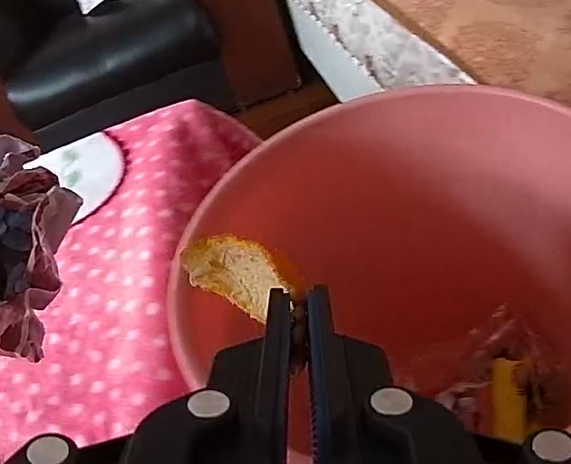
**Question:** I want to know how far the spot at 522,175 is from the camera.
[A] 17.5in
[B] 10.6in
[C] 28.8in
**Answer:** [B]

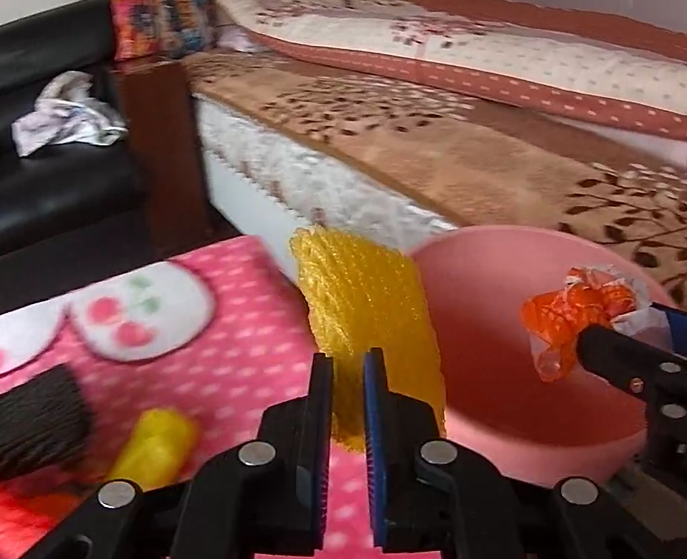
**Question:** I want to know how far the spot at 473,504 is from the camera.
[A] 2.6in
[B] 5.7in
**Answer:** [A]

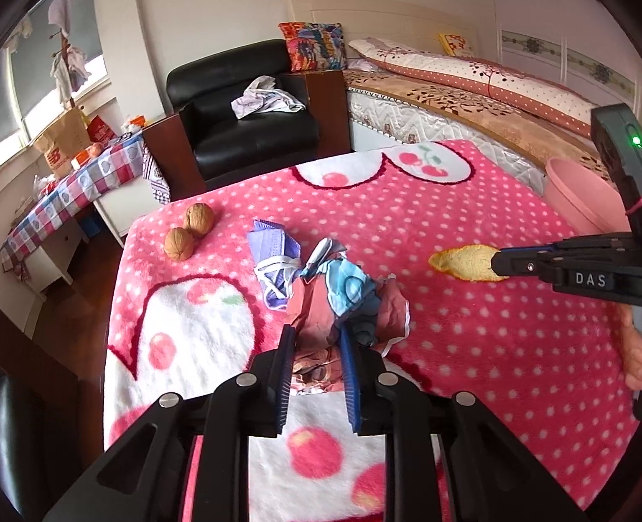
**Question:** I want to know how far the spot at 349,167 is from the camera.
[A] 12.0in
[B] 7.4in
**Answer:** [A]

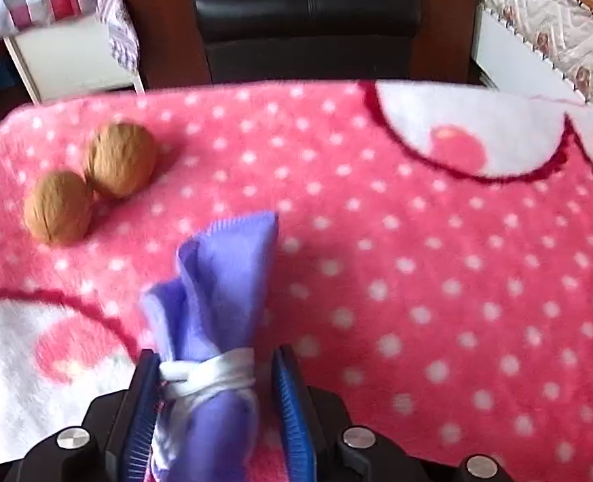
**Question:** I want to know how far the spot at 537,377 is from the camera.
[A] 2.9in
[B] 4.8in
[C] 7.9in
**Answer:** [B]

